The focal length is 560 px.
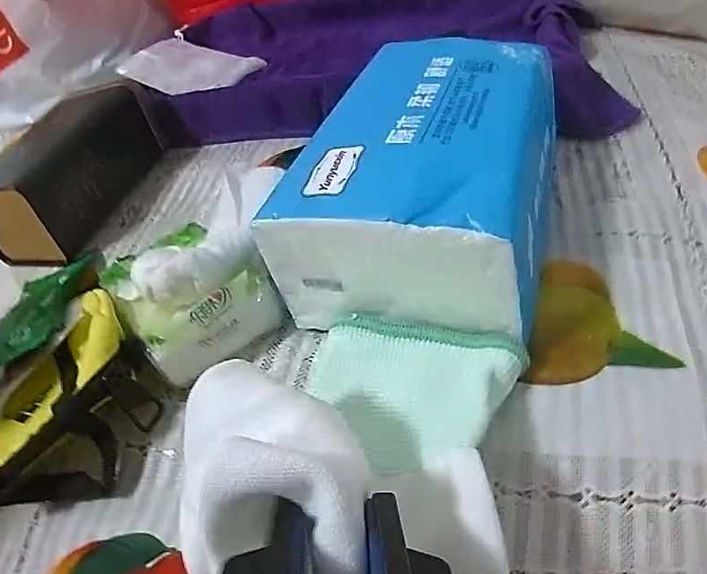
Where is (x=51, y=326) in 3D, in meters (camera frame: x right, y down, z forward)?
(-0.128, 0.013, 0.211)

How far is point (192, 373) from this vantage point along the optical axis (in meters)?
0.202

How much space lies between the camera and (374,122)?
0.667 ft

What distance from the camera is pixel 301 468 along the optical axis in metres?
0.110

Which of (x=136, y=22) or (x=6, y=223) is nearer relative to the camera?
(x=6, y=223)

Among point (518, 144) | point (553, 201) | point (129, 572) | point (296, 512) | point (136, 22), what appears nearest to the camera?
point (296, 512)

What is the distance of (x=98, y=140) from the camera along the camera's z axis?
0.307 m

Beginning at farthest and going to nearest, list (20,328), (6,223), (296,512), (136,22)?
(136,22) → (6,223) → (20,328) → (296,512)

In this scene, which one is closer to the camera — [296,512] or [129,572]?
[296,512]

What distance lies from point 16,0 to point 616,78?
0.517 metres

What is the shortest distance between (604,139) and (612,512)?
20.6cm

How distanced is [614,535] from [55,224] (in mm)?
306

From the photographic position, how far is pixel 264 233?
0.184 m

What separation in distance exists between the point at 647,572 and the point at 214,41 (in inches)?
20.96

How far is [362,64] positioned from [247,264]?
0.802ft

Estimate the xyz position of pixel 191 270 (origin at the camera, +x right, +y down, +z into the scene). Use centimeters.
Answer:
(-6.0, -0.7, 19.9)

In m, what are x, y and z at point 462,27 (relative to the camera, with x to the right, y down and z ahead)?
(0.089, -0.215, 0.414)

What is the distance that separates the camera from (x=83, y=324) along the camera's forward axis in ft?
0.659

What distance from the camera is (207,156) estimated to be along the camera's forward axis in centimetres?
34.7

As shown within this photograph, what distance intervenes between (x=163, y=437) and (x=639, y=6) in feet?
1.509

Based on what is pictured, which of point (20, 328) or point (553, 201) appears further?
point (553, 201)

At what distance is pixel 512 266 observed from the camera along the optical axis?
0.158 m

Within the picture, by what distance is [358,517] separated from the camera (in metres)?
0.106
